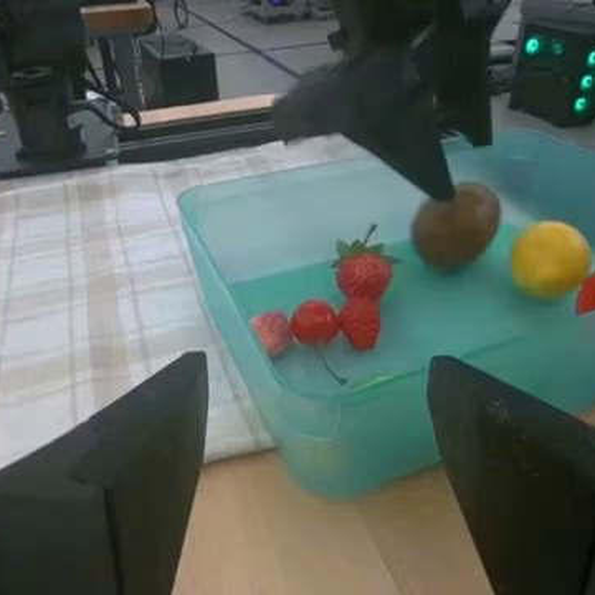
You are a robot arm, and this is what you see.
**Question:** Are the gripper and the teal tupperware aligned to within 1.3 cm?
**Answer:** No.

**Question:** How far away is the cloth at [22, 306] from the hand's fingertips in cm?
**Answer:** 28.8

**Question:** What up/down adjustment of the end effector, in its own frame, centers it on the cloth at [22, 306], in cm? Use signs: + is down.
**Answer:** 7.2

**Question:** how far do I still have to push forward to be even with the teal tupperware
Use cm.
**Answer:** 23.8

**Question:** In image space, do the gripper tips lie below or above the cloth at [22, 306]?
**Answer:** Below.

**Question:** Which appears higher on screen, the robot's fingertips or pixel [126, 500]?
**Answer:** The robot's fingertips.

